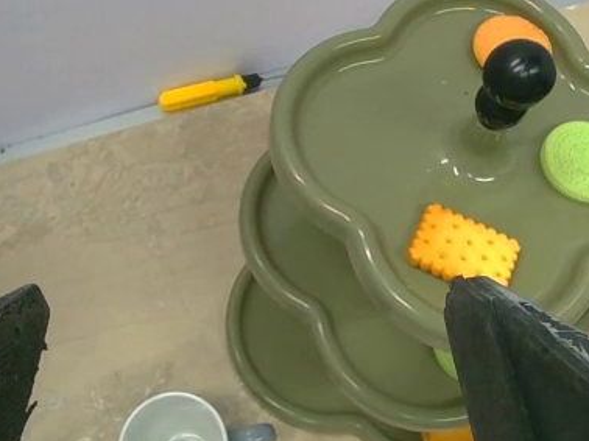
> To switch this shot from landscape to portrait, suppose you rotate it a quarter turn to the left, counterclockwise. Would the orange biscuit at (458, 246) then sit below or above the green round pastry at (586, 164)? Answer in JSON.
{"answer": "below"}
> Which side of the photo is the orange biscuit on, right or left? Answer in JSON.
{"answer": "right"}
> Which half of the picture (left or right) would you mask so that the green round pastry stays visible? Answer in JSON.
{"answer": "left"}
